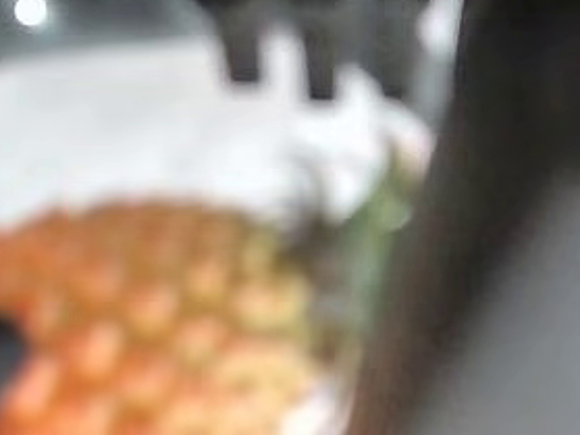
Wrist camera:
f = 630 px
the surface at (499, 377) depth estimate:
6.7 cm
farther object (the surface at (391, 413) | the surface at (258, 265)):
the surface at (258, 265)
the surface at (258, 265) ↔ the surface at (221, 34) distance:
5.9 cm
